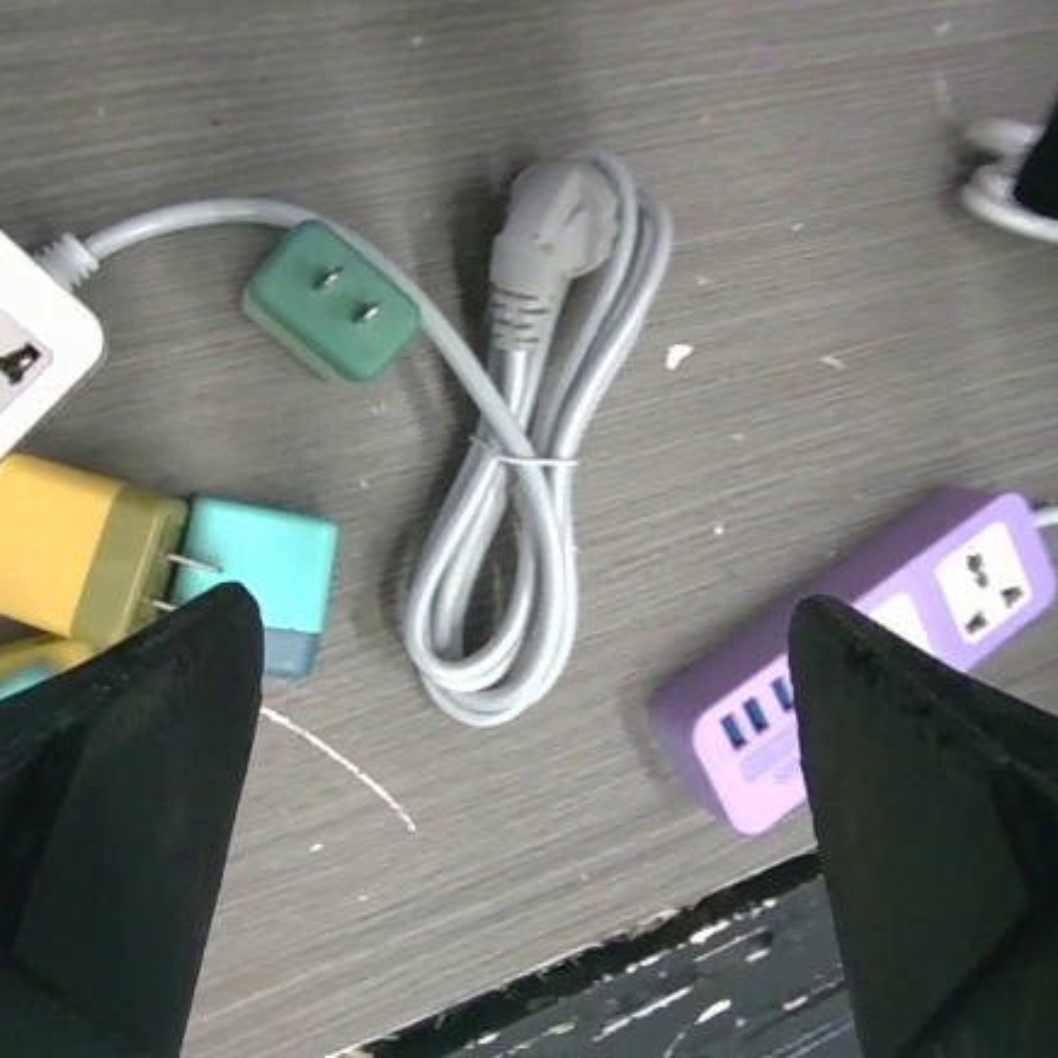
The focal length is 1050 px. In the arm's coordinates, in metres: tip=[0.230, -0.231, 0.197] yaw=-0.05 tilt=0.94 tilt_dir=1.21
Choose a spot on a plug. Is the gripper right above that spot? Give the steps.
Plug: pixel (78, 535)
Spot straight below the gripper: (311, 549)
Offset right in the image ≈ -0.059 m
Offset up in the image ≈ 0.005 m
Image right, in the arm's axes = (cos(yaw), sin(yaw)) = (cos(-0.05), sin(-0.05)) = (0.999, -0.050)
Image up, in the arm's axes = (-sin(yaw), cos(yaw)) = (0.050, 0.999)
Move = offset right × image right + offset up × image up = -0.059 × (0.999, -0.050) + 0.005 × (0.050, 0.999) = (-0.059, 0.008) m
New position = tip + move = (0.230, -0.231) + (-0.059, 0.008) = (0.171, -0.223) m
Length of the move = √((-0.059)² + 0.008²) = 0.060 m
Lined up (within 0.02 m)? 0.060 ≥ 0.02, so no
